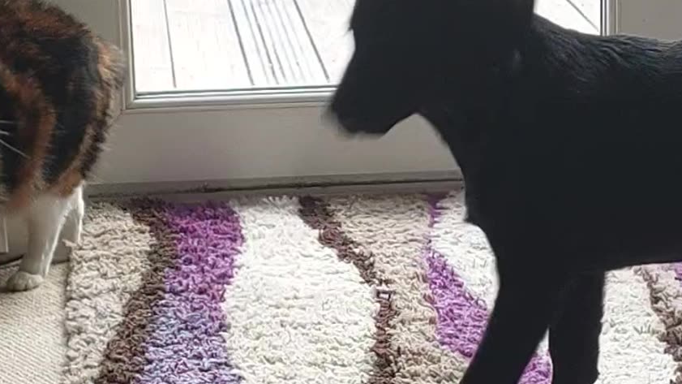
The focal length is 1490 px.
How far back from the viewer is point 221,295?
2.18 meters

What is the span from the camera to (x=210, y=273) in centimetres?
227

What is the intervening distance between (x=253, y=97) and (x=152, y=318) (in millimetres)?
665

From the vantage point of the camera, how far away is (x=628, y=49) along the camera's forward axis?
151 centimetres

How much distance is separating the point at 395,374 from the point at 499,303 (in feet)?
1.45

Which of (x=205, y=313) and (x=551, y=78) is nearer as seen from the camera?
(x=551, y=78)

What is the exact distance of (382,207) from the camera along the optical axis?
8.52ft

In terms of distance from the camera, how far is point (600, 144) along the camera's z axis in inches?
57.3

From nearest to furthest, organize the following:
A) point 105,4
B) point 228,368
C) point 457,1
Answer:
1. point 457,1
2. point 228,368
3. point 105,4

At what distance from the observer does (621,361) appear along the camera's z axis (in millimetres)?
1938

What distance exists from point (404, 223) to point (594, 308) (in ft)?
2.92

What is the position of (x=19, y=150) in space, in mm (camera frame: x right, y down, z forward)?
(-464, -60, 2131)

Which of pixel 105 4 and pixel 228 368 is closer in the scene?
pixel 228 368

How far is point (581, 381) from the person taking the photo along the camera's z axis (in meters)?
1.67

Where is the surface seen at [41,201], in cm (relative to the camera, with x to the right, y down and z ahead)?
(-45, 1, 224)

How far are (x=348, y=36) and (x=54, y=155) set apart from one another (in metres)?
0.81

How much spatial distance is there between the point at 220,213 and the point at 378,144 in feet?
1.04

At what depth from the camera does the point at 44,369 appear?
76.7 inches

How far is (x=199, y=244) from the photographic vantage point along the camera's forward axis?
7.89ft

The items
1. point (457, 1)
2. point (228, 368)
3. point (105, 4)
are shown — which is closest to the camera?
point (457, 1)

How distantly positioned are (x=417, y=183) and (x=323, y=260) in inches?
16.3

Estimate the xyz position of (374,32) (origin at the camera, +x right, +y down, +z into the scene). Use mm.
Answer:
(32, -152, 1418)

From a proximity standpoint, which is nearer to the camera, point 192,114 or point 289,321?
point 289,321
